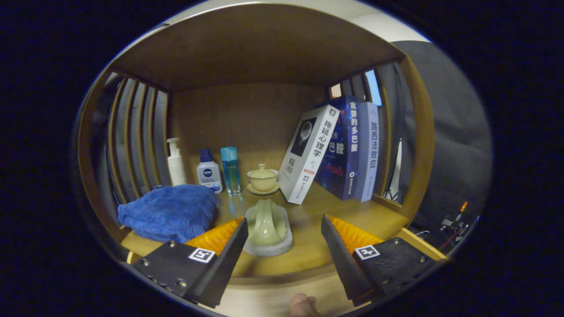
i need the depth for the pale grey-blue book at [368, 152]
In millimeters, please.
256mm
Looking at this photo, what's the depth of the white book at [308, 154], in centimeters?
28.1cm
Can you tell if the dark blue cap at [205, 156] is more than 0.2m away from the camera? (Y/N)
Y
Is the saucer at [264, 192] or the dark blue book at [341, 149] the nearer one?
the dark blue book
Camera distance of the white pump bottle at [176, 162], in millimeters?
301mm
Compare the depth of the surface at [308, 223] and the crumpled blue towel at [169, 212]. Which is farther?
the surface at [308, 223]
